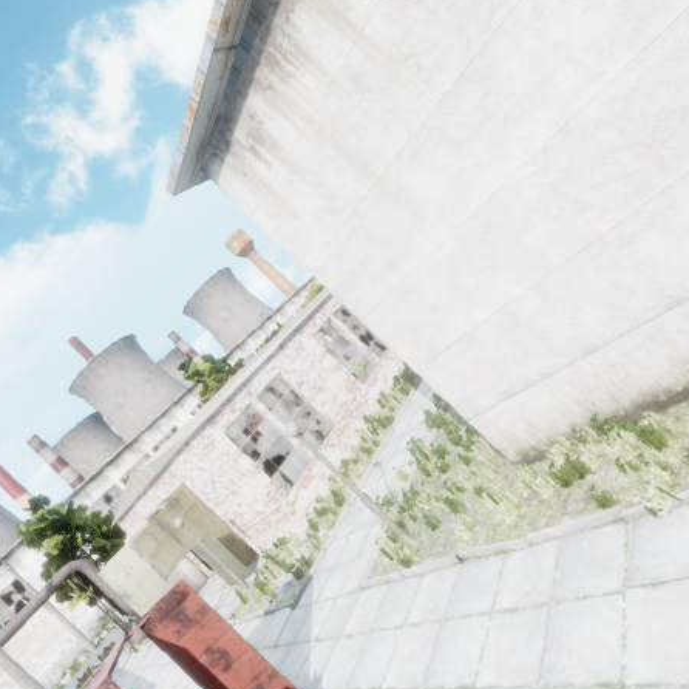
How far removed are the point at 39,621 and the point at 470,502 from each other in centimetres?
4263

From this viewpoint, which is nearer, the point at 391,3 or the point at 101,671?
the point at 391,3

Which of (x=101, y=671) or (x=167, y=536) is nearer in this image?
(x=101, y=671)

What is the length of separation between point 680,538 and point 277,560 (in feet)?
39.9

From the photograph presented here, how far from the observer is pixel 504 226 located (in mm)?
6931

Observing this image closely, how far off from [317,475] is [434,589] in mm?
10066

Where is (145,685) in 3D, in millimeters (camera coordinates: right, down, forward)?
(-7284, 12311, 18393)

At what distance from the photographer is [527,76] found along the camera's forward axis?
19.1ft

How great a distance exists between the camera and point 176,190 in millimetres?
8577

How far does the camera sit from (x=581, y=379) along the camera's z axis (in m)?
7.74

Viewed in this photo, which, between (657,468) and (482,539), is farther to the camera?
(482,539)

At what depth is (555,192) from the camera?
6.40 metres

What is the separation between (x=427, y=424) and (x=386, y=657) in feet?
22.2

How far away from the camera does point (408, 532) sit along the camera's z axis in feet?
35.9

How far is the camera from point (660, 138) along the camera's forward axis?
5619 millimetres

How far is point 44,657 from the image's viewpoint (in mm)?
37474

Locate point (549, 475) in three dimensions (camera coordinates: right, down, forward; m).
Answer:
(3.06, 1.94, 7.79)

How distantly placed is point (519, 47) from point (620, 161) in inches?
70.5

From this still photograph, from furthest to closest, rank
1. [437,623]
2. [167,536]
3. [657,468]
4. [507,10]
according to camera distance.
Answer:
[167,536]
[437,623]
[657,468]
[507,10]

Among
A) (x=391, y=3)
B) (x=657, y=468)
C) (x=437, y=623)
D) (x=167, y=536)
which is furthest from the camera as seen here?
(x=167, y=536)

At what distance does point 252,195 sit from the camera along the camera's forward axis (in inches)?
336

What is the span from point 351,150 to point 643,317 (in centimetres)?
466

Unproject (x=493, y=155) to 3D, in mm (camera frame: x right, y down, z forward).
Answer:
(1938, -2505, 6467)
